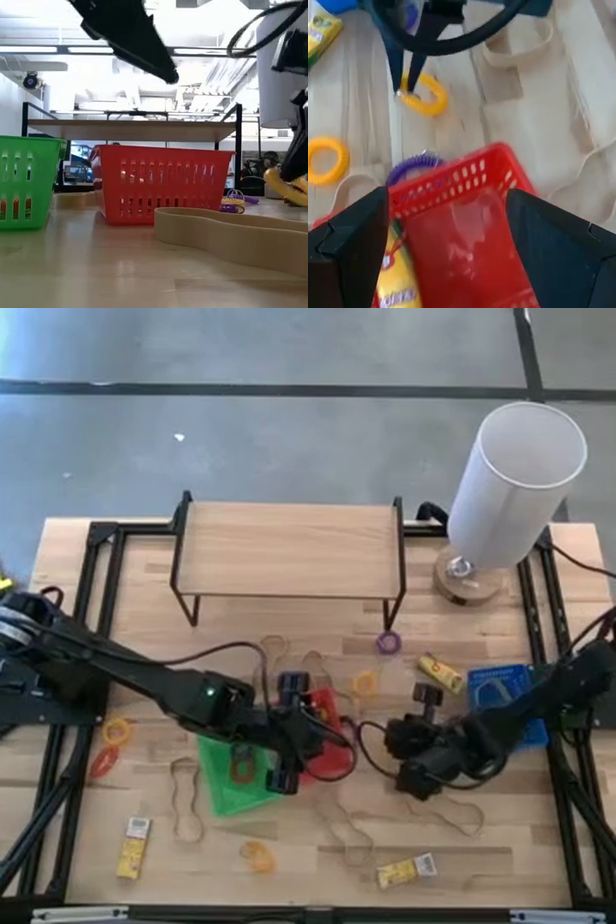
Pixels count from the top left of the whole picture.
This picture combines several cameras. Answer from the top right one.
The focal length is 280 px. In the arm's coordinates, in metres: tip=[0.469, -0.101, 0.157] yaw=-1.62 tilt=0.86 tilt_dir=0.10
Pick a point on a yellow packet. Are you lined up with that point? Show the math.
Yellow packet: at (395, 278)
Spot straight below the gripper: (463, 256)
Error right in the image ≈ -0.047 m
Error up in the image ≈ -0.017 m
Image right, in the arm's axes = (cos(yaw), sin(yaw)) = (cos(-1.62), sin(-1.62)) = (-0.049, -0.999)
Image up, in the arm's axes = (-sin(yaw), cos(yaw)) = (0.999, -0.049)
Move = error right * image right + error up * image up = -0.047 * (-0.049, -0.999) + (-0.017) * (0.999, -0.049) = (-0.015, 0.048) m
Goal = tip + move = (0.469, -0.101) + (-0.015, 0.048) = (0.454, -0.053) m
Distance to move = sqrt((-0.015)^2 + 0.048^2) = 0.050 m
Lined up (within 0.02 m)? 0.050 >= 0.02, so no
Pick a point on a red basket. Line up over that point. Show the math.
Red basket: at (480, 215)
Spot straight below the gripper: (463, 256)
Error right in the image ≈ 0.016 m
Error up in the image ≈ 0.032 m
Image right, in the arm's axes = (cos(yaw), sin(yaw)) = (cos(-1.62), sin(-1.62)) = (-0.049, -0.999)
Image up, in the arm's axes = (-sin(yaw), cos(yaw)) = (0.999, -0.049)
Move = error right * image right + error up * image up = 0.016 * (-0.049, -0.999) + 0.032 * (0.999, -0.049) = (0.031, -0.018) m
Goal = tip + move = (0.469, -0.101) + (0.031, -0.018) = (0.500, -0.119) m
Distance to move = sqrt(0.031^2 + (-0.018)^2) = 0.036 m
Lined up already (within 0.02 m)? 0.036 >= 0.02, so no
